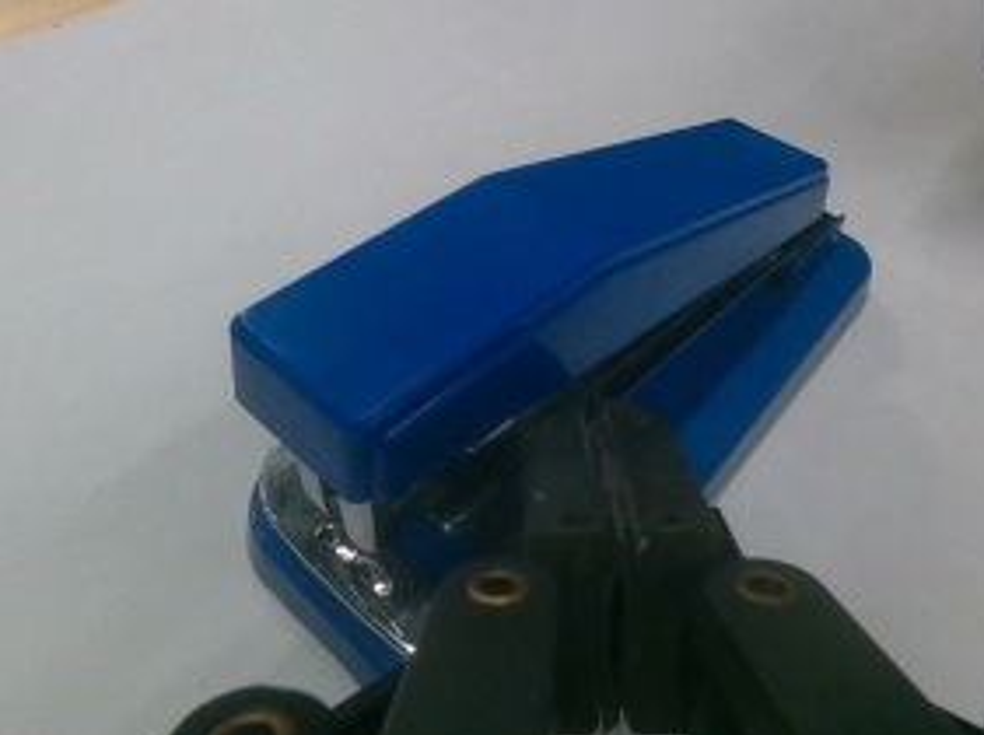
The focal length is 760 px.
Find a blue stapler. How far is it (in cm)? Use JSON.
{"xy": [635, 271], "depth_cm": 9.6}
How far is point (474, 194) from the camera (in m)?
0.097
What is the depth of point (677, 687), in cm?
7.4
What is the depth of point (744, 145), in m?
0.135
